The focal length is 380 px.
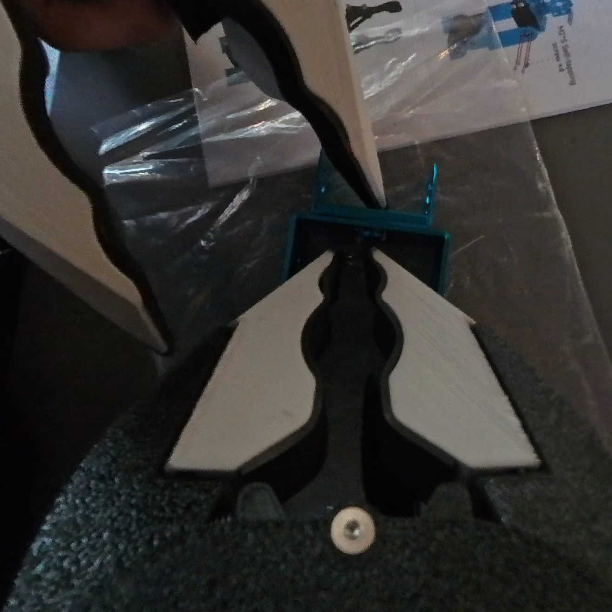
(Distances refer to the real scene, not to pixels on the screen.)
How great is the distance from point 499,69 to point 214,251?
142 millimetres

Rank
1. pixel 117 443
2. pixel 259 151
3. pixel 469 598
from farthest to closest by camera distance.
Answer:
pixel 259 151 > pixel 117 443 > pixel 469 598

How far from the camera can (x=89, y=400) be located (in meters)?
0.18

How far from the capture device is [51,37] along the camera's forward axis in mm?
126

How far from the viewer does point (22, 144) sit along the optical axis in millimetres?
88

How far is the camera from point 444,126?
14.6 centimetres

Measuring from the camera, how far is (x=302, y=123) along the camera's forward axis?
158 mm

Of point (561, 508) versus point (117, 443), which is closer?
point (561, 508)

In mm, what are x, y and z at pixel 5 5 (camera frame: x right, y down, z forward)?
(-58, -59, 80)

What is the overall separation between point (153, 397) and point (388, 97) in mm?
142

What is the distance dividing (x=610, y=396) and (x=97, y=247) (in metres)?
0.18

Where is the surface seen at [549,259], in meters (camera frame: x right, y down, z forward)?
(0.098, -0.019, 0.137)

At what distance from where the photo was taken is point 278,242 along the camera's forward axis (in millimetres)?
160

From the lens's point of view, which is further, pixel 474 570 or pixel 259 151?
pixel 259 151

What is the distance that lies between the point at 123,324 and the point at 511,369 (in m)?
0.10

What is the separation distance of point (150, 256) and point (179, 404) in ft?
0.36

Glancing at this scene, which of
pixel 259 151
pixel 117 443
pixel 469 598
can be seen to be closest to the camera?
pixel 469 598

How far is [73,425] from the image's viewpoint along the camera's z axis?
0.583 ft

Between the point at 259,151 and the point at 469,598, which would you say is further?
the point at 259,151

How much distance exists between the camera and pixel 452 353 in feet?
0.27

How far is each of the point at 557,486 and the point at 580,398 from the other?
0.338 ft

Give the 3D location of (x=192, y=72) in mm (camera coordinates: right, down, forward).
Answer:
(-48, -103, 169)

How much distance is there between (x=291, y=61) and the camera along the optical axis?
100mm
